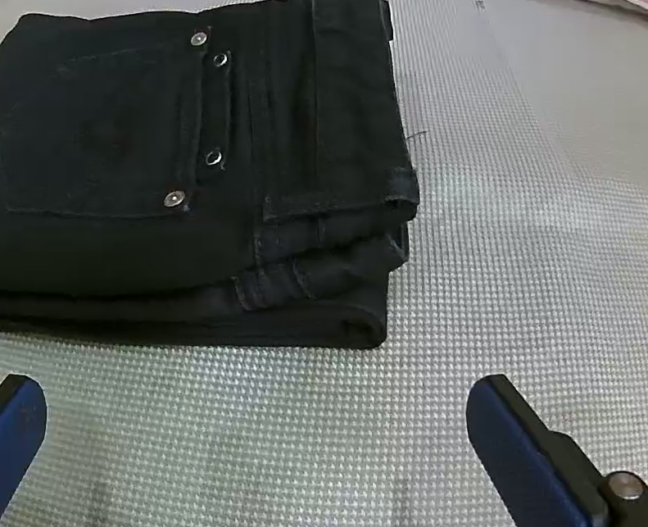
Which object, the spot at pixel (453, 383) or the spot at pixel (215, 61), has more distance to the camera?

spot at pixel (215, 61)

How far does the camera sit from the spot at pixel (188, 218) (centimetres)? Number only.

19.8

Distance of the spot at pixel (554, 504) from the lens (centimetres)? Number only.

7.6

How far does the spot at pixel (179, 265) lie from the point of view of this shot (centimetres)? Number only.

18.4

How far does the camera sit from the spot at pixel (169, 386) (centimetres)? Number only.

19.4

